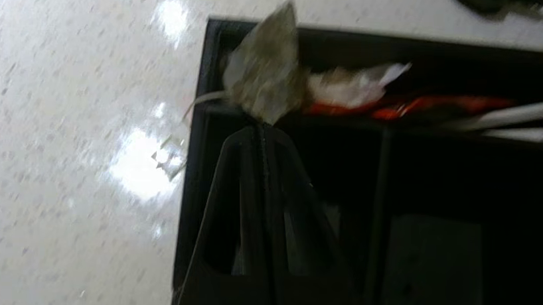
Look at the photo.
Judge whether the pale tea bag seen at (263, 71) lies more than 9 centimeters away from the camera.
yes

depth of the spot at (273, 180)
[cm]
about 10.5 centimeters

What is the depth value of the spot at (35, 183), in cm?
about 23.7 centimeters

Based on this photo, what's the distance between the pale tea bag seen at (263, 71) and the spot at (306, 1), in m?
about 0.145 meters

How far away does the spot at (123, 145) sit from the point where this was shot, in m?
about 0.250 meters

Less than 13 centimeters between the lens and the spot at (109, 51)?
no

